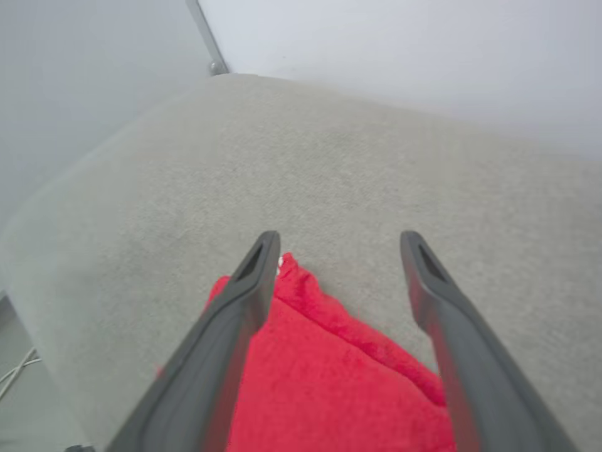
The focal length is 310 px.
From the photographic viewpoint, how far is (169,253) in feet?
1.137

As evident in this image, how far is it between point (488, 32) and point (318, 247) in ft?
1.432

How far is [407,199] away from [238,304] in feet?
0.874

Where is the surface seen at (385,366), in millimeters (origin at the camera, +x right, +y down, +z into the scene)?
(58, 97, 206)

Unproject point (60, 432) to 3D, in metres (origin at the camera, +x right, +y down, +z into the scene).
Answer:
(-0.512, 0.439, 0.683)

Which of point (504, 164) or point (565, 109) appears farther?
point (565, 109)

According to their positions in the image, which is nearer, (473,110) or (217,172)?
(217,172)

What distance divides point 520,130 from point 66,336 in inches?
27.61

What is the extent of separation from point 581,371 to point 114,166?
1.966ft

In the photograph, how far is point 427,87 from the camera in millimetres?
562

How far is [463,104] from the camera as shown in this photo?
53.4cm

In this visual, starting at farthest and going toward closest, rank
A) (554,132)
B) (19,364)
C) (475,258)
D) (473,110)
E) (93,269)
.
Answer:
(19,364), (473,110), (554,132), (93,269), (475,258)

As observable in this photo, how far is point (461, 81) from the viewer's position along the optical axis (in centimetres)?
51.0

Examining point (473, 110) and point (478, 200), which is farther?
point (473, 110)

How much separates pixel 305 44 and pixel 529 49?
0.467m

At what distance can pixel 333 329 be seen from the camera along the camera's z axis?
23.2 centimetres

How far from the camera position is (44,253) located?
417mm

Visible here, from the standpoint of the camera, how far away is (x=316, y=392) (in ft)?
0.679

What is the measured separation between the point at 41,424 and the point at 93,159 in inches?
24.13

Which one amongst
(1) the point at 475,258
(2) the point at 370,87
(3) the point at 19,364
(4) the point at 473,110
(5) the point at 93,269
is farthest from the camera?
(3) the point at 19,364

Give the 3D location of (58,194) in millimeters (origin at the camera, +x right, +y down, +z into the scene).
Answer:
(-365, -47, 495)

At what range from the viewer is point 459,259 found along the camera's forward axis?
0.256 metres

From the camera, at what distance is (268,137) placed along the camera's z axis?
0.439 metres
